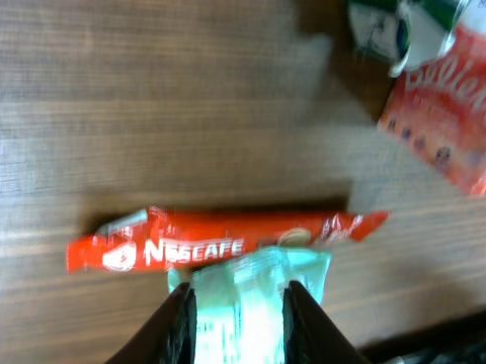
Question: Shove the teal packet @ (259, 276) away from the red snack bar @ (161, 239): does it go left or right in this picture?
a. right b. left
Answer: a

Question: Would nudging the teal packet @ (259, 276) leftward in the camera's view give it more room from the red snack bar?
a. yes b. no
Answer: b

